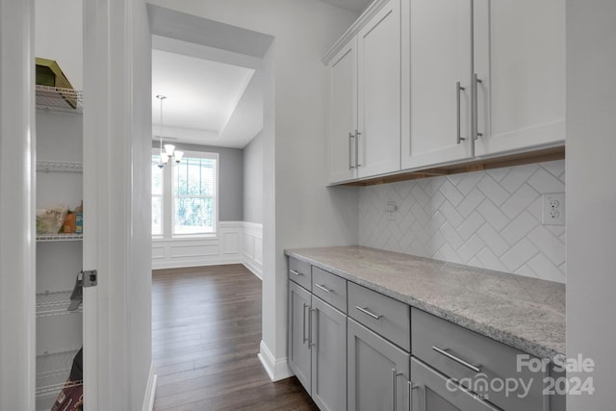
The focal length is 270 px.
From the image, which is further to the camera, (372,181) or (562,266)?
(372,181)

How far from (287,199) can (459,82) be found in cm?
136

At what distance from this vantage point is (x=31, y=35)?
1.92 feet

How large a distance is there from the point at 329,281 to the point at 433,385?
2.37 ft

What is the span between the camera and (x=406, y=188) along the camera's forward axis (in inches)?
74.7

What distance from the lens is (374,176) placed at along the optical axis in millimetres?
1739

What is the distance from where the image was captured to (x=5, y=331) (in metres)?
0.56

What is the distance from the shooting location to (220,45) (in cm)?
222

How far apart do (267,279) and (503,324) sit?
1793mm

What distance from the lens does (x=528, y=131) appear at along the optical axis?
96 cm

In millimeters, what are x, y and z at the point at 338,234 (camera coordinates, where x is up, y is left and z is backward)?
(-246, -259, -2311)

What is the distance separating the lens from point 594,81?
1.47ft

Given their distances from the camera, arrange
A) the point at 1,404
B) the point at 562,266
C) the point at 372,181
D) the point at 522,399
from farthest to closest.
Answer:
the point at 372,181, the point at 562,266, the point at 522,399, the point at 1,404

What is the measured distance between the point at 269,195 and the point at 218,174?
4.63 meters

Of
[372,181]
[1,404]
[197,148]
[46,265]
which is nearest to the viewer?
[1,404]

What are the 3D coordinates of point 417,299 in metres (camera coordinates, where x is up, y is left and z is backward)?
(-0.33, -0.38, -0.94)

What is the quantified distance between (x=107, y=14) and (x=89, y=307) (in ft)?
3.89

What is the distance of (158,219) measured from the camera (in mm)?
5852

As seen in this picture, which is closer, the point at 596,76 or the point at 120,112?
the point at 596,76

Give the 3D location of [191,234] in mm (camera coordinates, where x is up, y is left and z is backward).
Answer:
(-656, 2655, -6148)

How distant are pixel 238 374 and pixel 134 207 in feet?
5.00

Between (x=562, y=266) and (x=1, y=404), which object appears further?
(x=562, y=266)

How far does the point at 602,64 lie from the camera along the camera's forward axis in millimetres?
440
